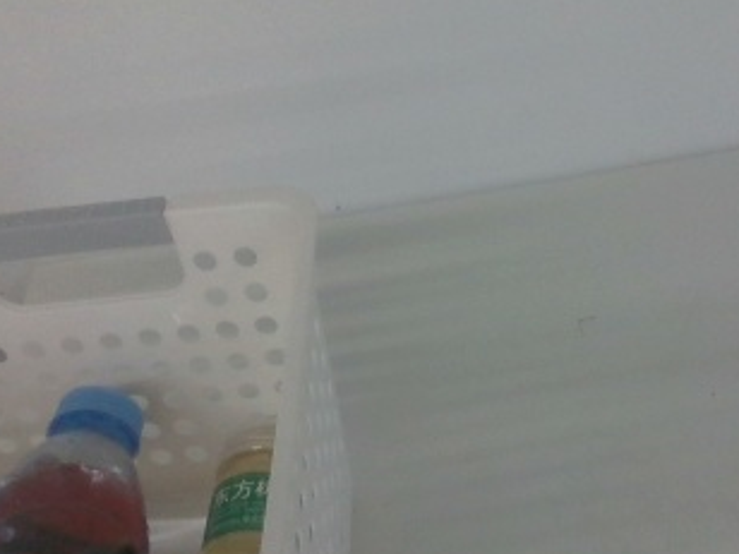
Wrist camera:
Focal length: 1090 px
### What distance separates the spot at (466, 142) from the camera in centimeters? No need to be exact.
59 centimeters

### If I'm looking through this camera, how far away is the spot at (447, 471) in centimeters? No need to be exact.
48 centimeters

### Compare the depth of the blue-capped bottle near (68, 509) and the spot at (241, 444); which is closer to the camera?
the blue-capped bottle near (68, 509)

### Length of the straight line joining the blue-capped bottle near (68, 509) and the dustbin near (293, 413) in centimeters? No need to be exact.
9 centimeters

